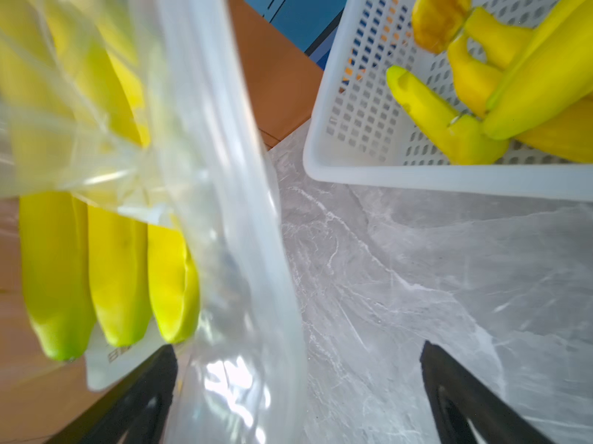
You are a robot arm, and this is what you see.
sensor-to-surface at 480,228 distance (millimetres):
208
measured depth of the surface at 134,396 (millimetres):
74
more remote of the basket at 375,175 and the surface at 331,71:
surface at 331,71
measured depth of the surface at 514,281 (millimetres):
183
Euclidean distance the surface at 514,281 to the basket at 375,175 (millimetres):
128
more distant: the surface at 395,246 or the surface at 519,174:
surface at 395,246
